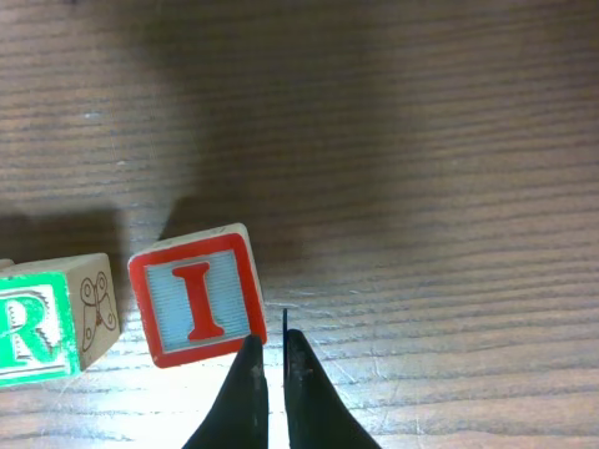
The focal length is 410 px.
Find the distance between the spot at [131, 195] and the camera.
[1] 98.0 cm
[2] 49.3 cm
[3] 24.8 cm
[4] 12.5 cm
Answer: 4
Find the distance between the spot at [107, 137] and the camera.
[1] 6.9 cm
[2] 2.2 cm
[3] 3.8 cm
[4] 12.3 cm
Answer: 4
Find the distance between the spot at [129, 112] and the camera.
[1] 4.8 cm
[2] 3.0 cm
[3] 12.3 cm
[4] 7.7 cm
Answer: 3
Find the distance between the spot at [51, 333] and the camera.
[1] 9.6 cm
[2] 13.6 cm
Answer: 1
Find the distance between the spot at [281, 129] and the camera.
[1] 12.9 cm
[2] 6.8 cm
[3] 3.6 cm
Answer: 1
